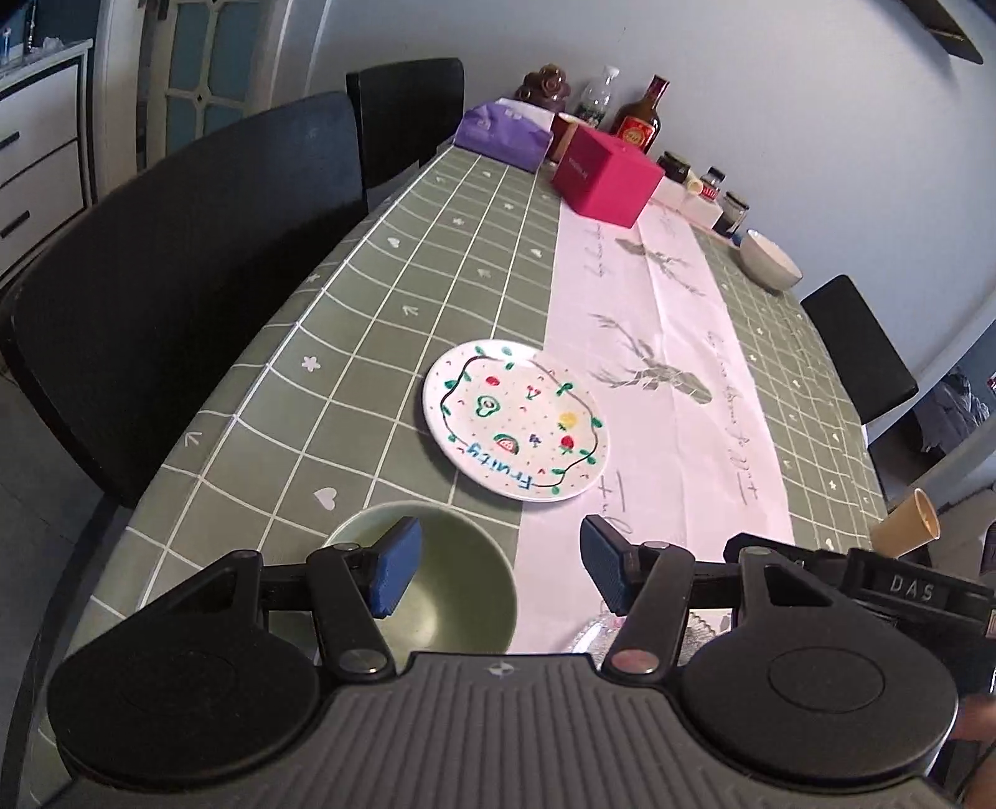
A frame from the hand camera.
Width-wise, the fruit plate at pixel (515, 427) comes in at 14.6 centimetres.
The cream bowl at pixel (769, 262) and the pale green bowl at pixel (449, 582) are 83.6 centimetres apart.
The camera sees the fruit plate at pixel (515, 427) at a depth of 34.0 centimetres.
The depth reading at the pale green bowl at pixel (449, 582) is 23.6 centimetres.
